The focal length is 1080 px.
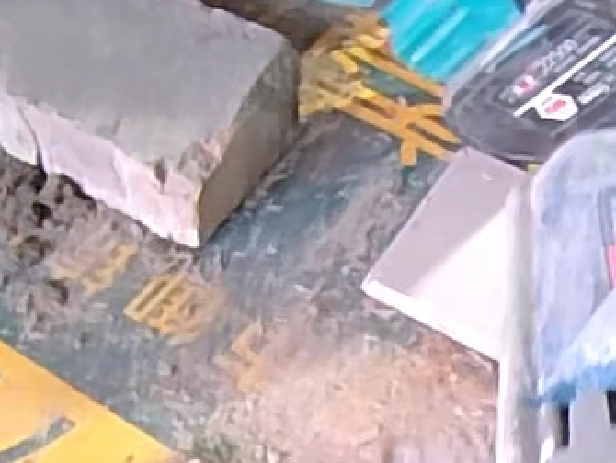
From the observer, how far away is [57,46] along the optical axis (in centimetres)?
50.4

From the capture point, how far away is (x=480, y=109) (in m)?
0.497

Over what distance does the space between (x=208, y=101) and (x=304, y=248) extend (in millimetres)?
79

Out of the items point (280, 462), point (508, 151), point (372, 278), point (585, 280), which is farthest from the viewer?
point (508, 151)

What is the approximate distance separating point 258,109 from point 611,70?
154mm

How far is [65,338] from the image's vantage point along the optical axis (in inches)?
17.90

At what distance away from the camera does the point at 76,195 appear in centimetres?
49.6

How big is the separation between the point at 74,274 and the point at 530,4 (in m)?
0.226

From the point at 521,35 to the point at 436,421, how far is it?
0.164 m

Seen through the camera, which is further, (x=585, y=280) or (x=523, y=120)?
(x=523, y=120)

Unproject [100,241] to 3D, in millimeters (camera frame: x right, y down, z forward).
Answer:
(-93, 5, 487)

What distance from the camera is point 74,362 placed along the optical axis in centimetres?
44.7

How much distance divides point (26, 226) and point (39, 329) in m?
0.055

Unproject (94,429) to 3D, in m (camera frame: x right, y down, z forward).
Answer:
(-0.084, 0.078, 0.427)

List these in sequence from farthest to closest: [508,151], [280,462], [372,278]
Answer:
[508,151], [372,278], [280,462]

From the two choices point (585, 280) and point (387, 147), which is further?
point (387, 147)

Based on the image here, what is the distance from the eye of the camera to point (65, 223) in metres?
0.491

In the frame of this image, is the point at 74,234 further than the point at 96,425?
Yes

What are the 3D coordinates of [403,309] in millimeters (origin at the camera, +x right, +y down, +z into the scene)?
(41, 34, 464)

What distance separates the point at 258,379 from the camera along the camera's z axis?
1.462 feet

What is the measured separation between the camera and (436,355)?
1.496 ft

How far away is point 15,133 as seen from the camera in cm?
50.0

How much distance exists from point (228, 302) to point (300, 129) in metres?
0.104
